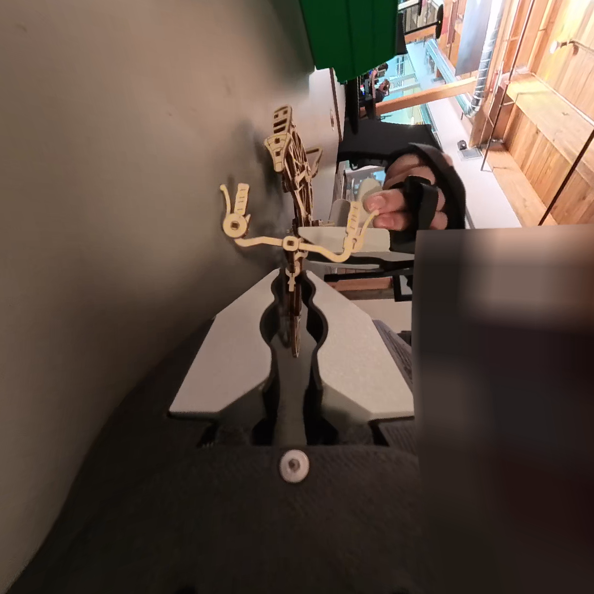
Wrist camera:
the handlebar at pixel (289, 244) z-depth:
0.133 m
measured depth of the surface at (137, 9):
0.081 m
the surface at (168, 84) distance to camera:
0.092 m
